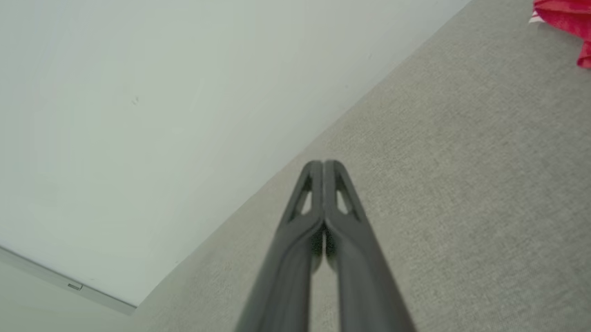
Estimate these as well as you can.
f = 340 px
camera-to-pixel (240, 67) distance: 63 cm
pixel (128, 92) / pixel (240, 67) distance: 24 cm
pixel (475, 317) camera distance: 17 cm
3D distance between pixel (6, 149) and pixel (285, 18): 70 cm
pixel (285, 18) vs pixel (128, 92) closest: Pixel (285, 18)
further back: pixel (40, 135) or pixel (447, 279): Pixel (40, 135)
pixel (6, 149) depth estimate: 78 cm
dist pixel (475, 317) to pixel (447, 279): 3 cm
